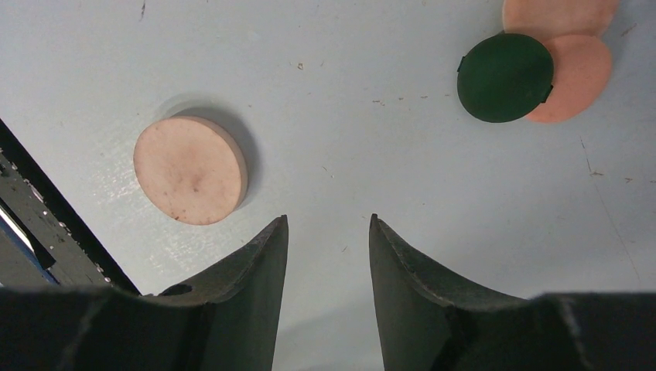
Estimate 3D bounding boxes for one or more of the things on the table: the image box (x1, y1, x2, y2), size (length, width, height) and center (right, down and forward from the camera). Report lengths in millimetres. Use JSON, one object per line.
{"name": "beige round disc", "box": [526, 36, 612, 123], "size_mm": [48, 38, 17], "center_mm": [143, -63, 197]}

